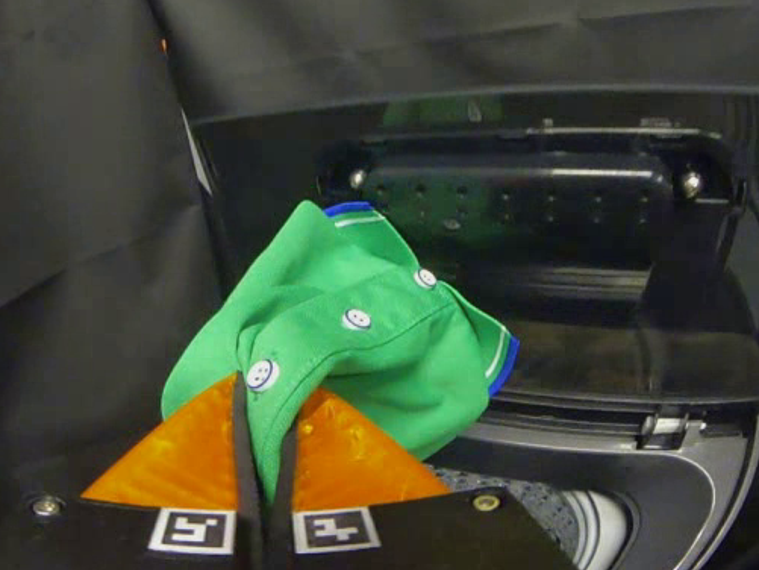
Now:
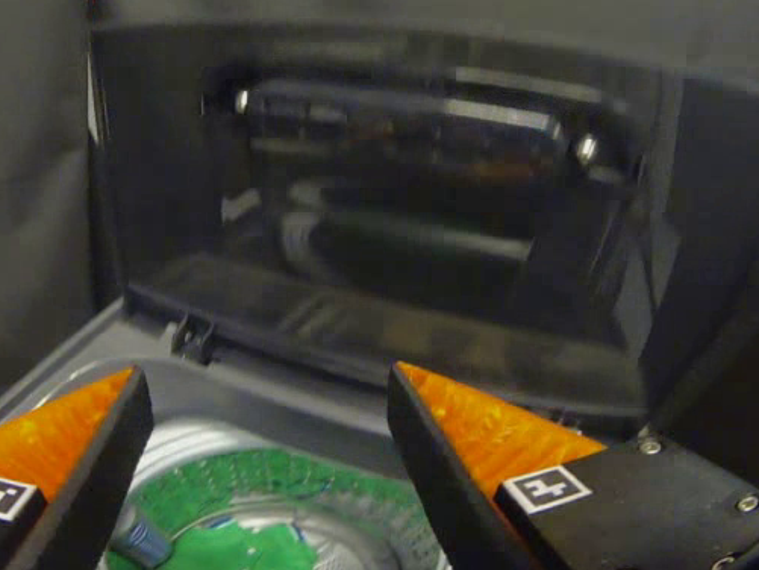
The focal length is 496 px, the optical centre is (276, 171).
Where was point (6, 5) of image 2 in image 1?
[90, 75]
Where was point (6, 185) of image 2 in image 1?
[132, 246]
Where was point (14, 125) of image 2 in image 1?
[127, 188]
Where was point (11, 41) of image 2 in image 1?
[105, 109]
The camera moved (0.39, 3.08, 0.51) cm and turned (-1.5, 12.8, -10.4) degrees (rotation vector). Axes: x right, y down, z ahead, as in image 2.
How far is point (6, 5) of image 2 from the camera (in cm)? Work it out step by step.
Match in image 1: (90, 75)
Lens distortion: too large to triangulate
Depth by eye: about 56.4 cm
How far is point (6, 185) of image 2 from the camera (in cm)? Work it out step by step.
Match in image 1: (132, 246)
Lens distortion: too large to triangulate
Depth by eye: about 62.2 cm
